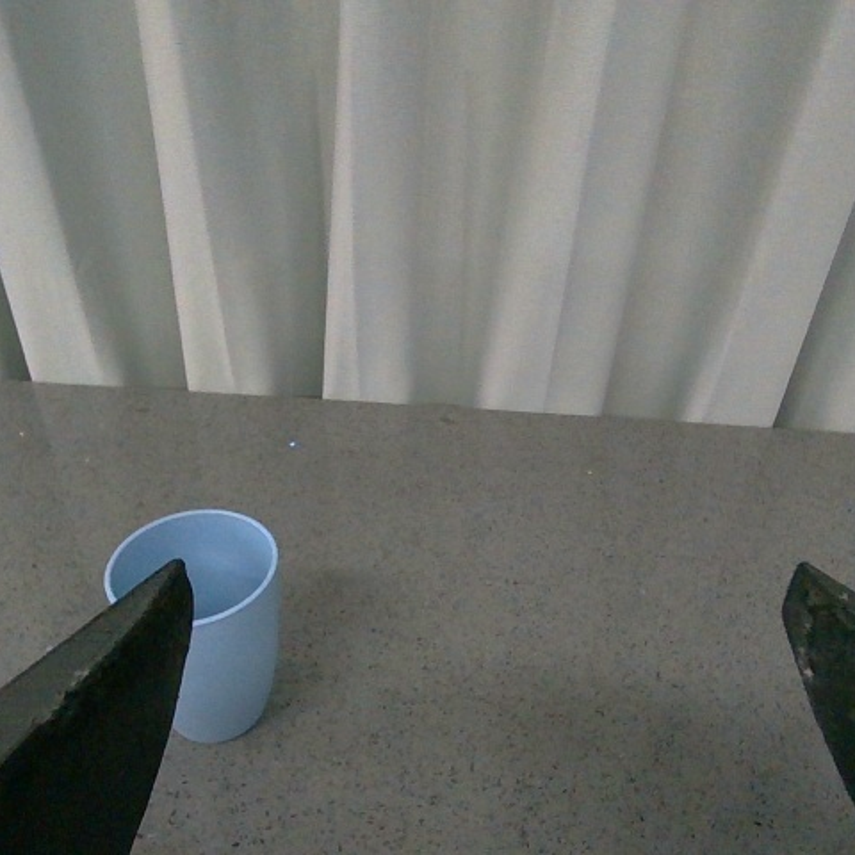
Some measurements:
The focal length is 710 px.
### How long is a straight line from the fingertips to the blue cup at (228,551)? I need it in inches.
11.8 inches

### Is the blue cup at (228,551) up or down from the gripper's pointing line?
down

